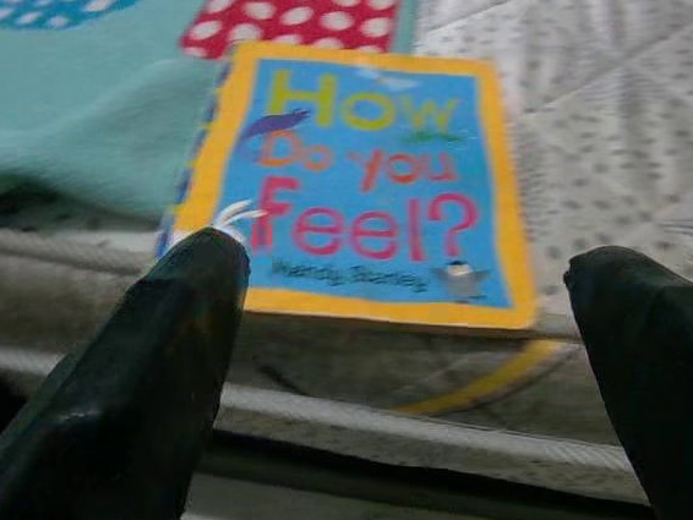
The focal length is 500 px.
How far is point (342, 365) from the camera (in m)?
0.238
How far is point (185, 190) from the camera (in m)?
0.246
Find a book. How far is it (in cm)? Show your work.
Position in the image: (364, 179)
Endpoints: (190, 172), (518, 196)
Apparent span = √((518 − 190)² + (196 − 172)²) = 329 px
Physical span ≈ 16.9 cm
Distance = focal length × physical span / apparent span = 500 × 16.9 / 329 = 25.7 cm
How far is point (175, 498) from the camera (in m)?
0.069
